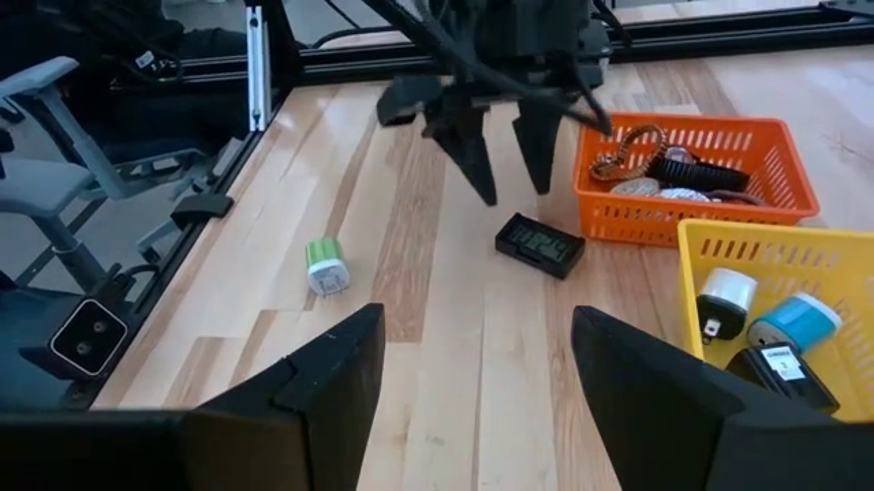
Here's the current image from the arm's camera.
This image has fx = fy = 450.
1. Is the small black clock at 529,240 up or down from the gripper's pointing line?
Shift down.
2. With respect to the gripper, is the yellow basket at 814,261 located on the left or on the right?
I'd say right.
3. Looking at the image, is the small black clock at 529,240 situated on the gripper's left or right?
Right, as far as I can tell.
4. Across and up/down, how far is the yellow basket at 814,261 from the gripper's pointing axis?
Move the gripper 22.6cm right and 5.0cm down.
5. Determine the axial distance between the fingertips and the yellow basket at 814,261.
That'd be 16.1cm.
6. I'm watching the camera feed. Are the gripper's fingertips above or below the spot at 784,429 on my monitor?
In the picture, the gripper's fingertips are above the spot at 784,429.
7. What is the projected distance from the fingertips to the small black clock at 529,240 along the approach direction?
Still 23.6cm.
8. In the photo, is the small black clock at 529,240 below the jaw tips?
No.
